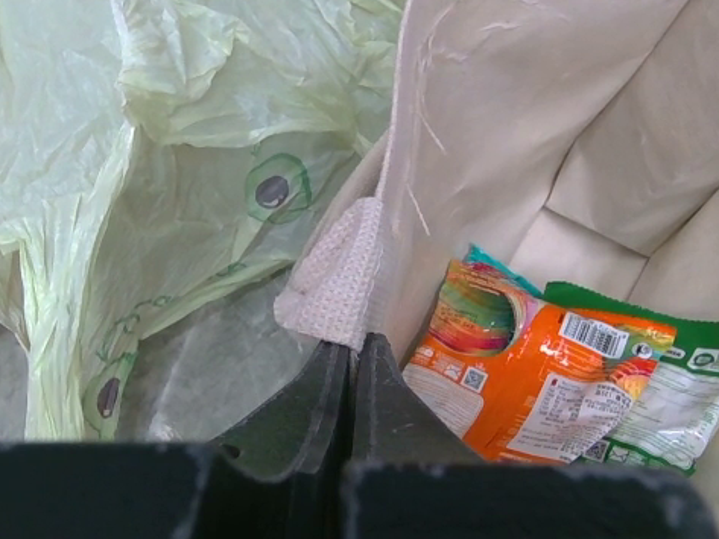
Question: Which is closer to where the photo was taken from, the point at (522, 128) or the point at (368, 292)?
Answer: the point at (368, 292)

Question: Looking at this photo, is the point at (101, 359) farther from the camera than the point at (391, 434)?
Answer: yep

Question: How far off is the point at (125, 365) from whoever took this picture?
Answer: About 0.338 m from the camera.

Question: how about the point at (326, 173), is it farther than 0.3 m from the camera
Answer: yep

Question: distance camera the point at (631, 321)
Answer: Its depth is about 0.335 m.

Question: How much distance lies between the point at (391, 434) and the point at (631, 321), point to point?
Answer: I get 0.294 m.

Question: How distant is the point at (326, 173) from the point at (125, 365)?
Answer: It's about 0.158 m.

